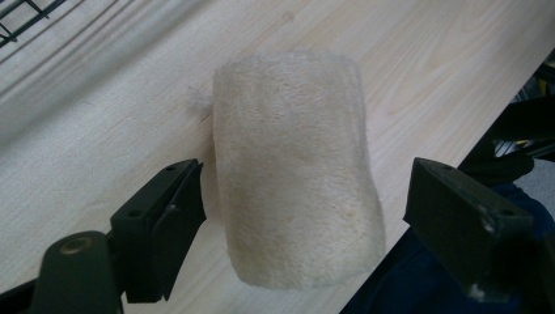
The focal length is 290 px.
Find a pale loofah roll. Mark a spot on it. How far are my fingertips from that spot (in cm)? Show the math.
Where the fingertips would meet: pixel (301, 176), depth ≈ 11.4 cm
Pale loofah roll: pixel (301, 212), depth ≈ 9.1 cm
Forward = object depth − fingertip depth = 9.1 − 11.4 = -2.3 cm
Right of the fingertips ≈ -0.2 cm
Down from the fingertips ≈ 1.0 cm
Straight-line distance = √(forward² + right² + down²) = √((-2.3)² + (-0.2)² + 1.0²) = 2.5 cm
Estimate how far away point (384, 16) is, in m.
0.165
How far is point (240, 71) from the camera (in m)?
0.089
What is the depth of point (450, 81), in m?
0.190
